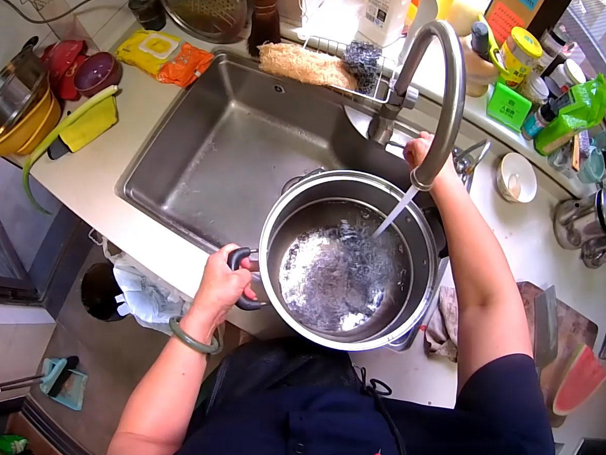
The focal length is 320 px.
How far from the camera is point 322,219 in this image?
591 millimetres

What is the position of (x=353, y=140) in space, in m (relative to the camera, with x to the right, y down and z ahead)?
(0.122, -0.199, 0.709)

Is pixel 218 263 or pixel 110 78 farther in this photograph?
pixel 110 78

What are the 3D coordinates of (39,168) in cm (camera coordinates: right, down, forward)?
(-65.9, -13.3, 58.0)

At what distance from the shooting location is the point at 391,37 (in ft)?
1.85

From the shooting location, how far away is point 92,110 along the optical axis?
56.7 centimetres

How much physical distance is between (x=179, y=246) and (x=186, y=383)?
1.010 feet

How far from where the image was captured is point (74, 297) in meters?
1.21

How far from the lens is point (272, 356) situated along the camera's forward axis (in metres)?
0.43

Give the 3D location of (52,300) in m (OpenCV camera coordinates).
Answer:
(-1.239, 0.422, 1.197)

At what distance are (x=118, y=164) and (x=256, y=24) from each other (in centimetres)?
42.0

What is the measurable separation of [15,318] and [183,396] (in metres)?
1.23

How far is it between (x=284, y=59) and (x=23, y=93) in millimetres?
568

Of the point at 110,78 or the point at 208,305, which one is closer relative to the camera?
the point at 208,305

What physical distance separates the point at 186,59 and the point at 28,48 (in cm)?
39.3

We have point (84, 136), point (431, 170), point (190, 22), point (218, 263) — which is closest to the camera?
point (431, 170)

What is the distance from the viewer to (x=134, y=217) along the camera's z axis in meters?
0.57

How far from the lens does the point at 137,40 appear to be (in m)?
0.59

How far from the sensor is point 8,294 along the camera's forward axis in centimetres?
94.5

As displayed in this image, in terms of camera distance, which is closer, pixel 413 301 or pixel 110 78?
pixel 413 301

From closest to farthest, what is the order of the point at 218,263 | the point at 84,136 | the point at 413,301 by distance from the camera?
the point at 218,263
the point at 413,301
the point at 84,136

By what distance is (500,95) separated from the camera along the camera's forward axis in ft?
1.75

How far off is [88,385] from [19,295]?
554 millimetres
